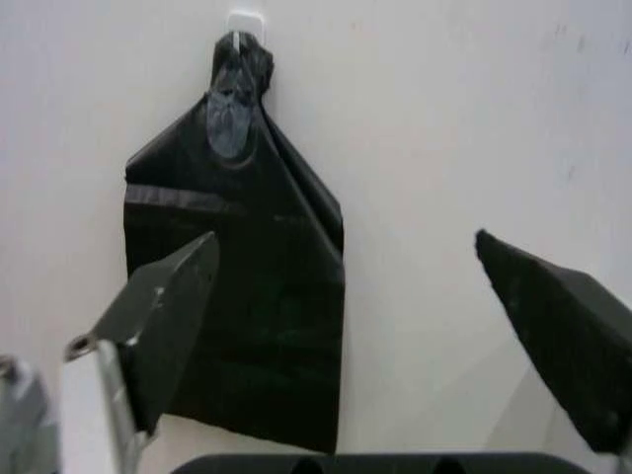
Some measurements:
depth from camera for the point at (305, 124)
17.2in
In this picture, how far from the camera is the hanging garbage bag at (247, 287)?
17.6in
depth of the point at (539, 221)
17.1in
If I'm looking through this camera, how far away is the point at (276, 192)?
16.5in
